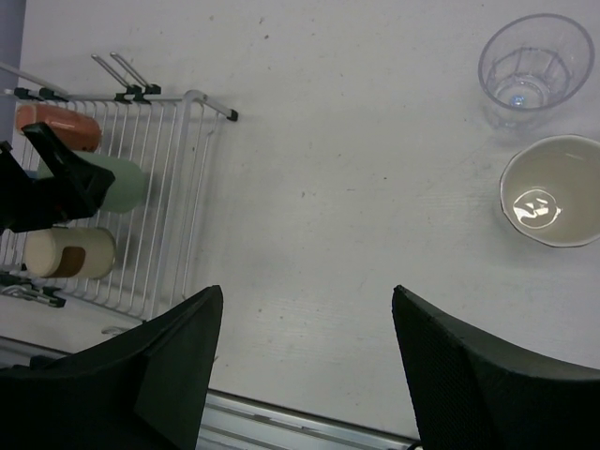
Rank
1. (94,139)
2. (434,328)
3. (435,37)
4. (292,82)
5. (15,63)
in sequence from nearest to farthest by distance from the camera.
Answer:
(434,328) < (435,37) < (292,82) < (94,139) < (15,63)

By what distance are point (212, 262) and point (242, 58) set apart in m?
0.29

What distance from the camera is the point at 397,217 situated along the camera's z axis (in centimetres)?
42.4

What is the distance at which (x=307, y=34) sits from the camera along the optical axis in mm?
486

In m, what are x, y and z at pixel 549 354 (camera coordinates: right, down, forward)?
(0.238, 0.122, 0.358)

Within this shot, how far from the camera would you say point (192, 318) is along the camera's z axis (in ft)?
0.36

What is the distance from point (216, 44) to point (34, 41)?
1.462 ft

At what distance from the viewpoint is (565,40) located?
31.1cm

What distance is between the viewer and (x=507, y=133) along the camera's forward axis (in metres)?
0.39

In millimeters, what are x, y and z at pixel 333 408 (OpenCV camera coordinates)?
(31, 211, 437)

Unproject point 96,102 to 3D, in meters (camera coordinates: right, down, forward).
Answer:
(-0.368, -0.223, 0.635)

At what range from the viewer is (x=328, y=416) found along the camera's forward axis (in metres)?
0.44

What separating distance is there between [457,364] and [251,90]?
0.50 meters

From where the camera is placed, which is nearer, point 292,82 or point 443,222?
point 443,222

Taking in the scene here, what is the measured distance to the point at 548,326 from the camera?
360 mm

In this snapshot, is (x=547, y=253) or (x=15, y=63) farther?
(x=15, y=63)

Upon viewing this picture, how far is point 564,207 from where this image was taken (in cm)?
35.9

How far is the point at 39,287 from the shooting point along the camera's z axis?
551 mm

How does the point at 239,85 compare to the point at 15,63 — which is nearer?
the point at 239,85

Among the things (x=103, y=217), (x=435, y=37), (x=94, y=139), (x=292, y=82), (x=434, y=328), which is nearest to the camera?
(x=434, y=328)

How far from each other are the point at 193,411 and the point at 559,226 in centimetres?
38.1

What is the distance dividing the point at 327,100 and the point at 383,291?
0.809ft

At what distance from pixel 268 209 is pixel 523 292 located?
309 mm
